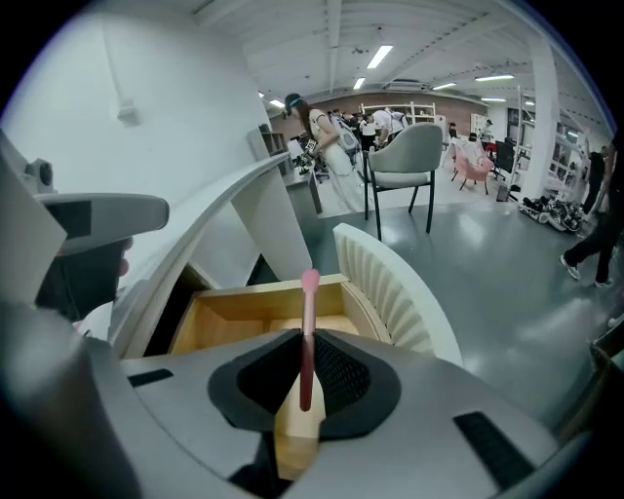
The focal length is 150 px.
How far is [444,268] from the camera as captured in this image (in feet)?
2.484

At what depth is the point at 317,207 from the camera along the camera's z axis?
82.42 inches

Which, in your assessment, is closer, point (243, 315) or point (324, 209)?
point (243, 315)

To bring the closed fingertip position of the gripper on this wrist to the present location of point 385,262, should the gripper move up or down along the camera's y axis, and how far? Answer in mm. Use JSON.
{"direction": "up", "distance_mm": 48}

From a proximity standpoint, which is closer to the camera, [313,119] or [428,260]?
[428,260]

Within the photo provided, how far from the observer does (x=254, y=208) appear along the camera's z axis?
24.35 inches

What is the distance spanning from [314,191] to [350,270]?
1992 millimetres

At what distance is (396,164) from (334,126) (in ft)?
2.693

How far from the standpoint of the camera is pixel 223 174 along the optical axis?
2.892ft

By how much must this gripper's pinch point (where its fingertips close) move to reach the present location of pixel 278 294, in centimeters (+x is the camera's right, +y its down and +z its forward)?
(-3.4, -0.1, 8.9)

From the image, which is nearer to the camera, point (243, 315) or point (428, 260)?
point (243, 315)

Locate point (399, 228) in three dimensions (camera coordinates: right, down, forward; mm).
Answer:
(770, -241, 1132)

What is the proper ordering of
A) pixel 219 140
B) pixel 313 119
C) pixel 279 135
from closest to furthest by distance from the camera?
pixel 219 140, pixel 313 119, pixel 279 135

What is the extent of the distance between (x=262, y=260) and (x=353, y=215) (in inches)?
39.17

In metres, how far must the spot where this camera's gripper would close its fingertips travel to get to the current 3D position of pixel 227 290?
0.155

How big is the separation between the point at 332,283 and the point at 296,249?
698 mm

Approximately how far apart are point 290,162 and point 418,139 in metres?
1.740

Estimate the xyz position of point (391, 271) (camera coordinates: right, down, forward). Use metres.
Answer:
(0.063, 0.011, 0.104)

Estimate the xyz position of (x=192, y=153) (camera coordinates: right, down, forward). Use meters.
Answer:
(-0.675, -0.603, 0.623)

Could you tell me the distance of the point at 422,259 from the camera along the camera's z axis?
2.808 feet

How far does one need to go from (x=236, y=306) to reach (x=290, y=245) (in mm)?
608

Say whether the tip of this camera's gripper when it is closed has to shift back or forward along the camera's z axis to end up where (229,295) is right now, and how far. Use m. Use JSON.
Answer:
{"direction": "forward", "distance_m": 0.099}

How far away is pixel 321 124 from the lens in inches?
40.68

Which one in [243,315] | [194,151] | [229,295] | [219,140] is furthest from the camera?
[219,140]

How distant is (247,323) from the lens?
25.9 centimetres

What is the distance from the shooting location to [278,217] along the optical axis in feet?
2.287

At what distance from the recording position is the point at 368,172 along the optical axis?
939 mm
